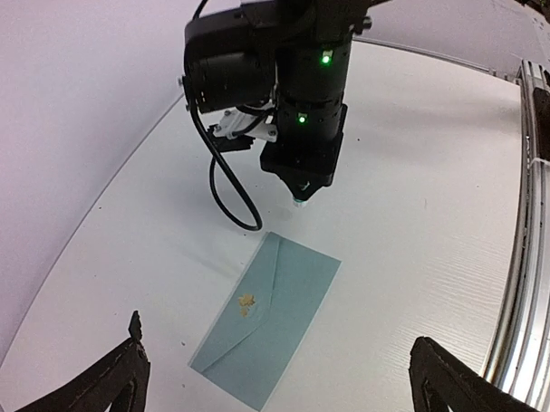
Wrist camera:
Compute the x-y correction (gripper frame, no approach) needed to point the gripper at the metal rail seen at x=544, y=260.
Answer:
right: 36.8 cm, down: 12.3 cm
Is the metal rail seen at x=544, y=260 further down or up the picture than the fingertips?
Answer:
up
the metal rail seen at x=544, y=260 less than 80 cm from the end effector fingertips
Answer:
yes
